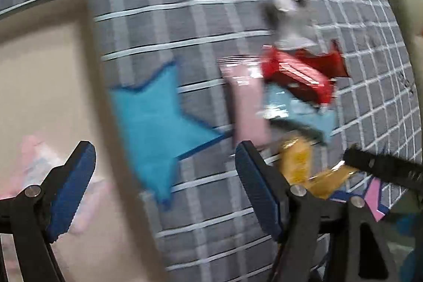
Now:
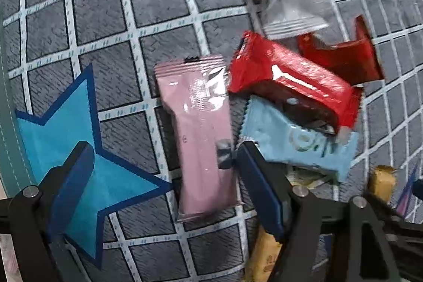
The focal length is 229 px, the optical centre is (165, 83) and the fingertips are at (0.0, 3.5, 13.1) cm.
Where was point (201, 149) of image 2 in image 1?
[246, 111]
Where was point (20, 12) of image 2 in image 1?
[112, 13]
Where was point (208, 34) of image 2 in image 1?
[248, 44]
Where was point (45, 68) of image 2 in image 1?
[138, 55]
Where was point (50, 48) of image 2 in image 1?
[140, 42]
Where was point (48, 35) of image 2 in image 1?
[139, 33]
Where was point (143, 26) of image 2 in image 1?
[208, 36]
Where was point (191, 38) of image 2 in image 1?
[237, 45]
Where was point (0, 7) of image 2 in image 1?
[94, 6]
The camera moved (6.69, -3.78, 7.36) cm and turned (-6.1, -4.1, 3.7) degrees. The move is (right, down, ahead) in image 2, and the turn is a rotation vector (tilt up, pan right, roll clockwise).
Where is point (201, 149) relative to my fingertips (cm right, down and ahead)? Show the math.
Match in image 1: (246, 111)
Lens distortion: small
Corrected for the turn = (246, 111) rotated by (6.1, 4.1, -3.7) degrees = (265, 81)
Disparity in y = 81 − 149 = -68 px
Pixels from centre = 81 − 83 = -2 px
Depth = (focal length × move down − pixels from centre × move ahead) / disparity = (229 × (-3.78) − (-2) × 7.36) / (-68) = (-865.62 − (-14.72)) / (-68) = -850.9 / (-68) = 12.5 cm
Right of the camera = (x − centre x) × depth / focal length = (201 − 165) × 12.5 / 229 = 2.0 cm
Down from the camera = (y − centre y) × depth / focal length = (149 − 83) × 12.5 / 229 = 3.6 cm
From the fingertips = (right, down, depth) − fingertips = (2.0, 3.6, 12.5) − (0.0, 3.5, 13.1) = (2.0, 0.1, -0.6) cm
Between the fingers? maybe
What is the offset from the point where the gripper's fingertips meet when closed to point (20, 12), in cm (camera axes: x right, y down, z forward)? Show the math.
Match in image 1: (112, 13)
Lens distortion: too large to triangulate
Depth by eye ≈ 14.1 cm
Right of the camera ≈ -11.0 cm
Down from the camera ≈ -5.4 cm
From the fingertips = (right, down, depth) − fingertips = (-11.0, -5.4, 14.1) − (0.0, 3.5, 13.1) = (-11.0, -8.9, 1.0) cm
Between the fingers? no
